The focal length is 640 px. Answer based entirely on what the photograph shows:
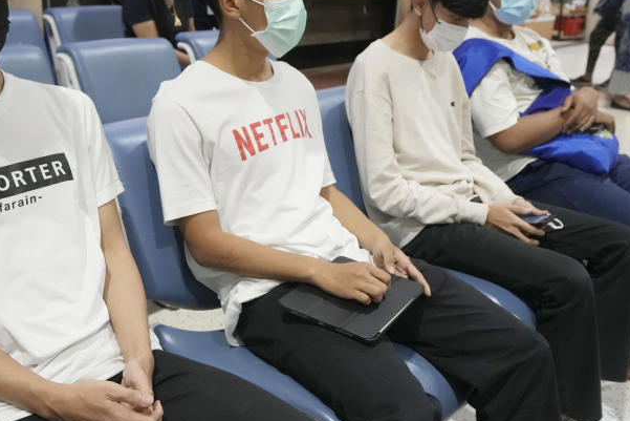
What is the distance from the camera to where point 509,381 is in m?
1.34

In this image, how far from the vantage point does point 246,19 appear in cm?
142

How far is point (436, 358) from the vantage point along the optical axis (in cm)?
138

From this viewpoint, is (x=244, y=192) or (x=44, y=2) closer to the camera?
(x=244, y=192)

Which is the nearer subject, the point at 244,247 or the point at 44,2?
the point at 244,247

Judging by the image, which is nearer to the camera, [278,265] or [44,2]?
[278,265]

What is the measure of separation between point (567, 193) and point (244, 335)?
1.28 metres

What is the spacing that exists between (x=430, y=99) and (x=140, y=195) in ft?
2.82

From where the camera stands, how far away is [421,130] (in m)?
1.74

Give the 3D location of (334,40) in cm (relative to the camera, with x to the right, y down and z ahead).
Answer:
(21, -186, 702)

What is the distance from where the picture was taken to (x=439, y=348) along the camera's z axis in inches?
54.3

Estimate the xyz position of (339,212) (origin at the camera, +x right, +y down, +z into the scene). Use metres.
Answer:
(0.06, 0.00, 1.58)

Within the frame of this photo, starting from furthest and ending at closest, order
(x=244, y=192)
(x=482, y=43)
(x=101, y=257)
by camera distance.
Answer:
(x=482, y=43), (x=244, y=192), (x=101, y=257)

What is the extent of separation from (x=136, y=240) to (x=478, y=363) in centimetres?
75

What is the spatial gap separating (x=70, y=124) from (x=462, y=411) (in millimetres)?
1407

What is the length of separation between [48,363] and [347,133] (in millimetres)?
1064

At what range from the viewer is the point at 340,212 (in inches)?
62.0

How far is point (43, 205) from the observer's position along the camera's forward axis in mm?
1044

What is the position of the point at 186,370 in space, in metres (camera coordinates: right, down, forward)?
(-0.22, 0.27, 1.08)

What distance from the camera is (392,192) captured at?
1.66 metres

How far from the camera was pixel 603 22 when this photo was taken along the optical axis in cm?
638

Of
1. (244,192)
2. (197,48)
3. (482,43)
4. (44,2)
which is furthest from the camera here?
(44,2)

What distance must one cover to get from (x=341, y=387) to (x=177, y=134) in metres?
0.58
